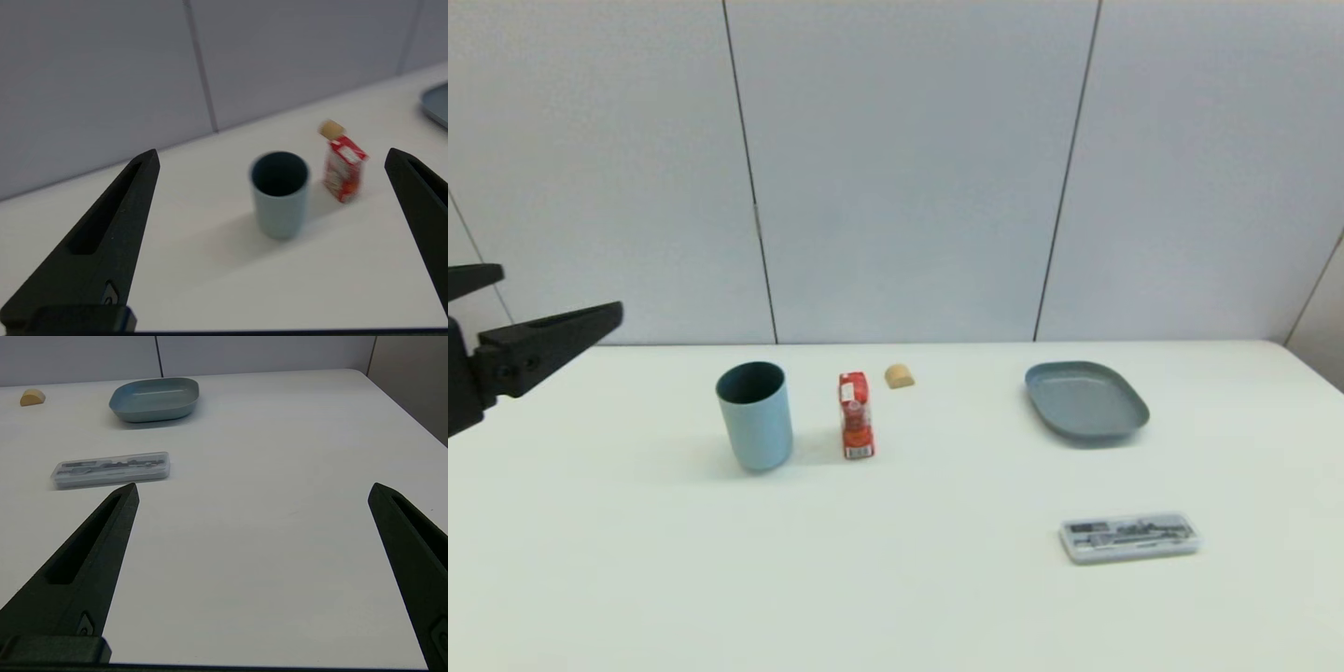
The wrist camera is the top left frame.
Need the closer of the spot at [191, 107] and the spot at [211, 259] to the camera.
spot at [211, 259]
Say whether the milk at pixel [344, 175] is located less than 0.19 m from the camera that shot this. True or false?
False.
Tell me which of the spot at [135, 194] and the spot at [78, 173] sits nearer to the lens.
spot at [135, 194]
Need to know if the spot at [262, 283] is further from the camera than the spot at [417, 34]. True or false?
False.
